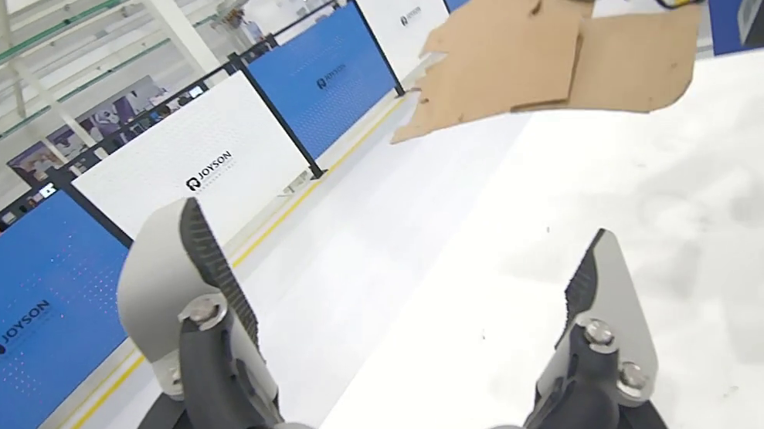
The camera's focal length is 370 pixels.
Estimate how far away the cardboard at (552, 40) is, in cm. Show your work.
Real span ≈ 18.8 cm
Edges: (445, 54), (698, 23)
Span in pixels = √((698 − 445)² + (54 − 23)²) = 255 px
Depth = focal length × real span / span in pixels = 370 × 18.8 / 255 = 27.3 cm
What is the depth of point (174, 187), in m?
2.507
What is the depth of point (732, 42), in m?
0.932
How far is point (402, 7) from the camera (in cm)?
392.1
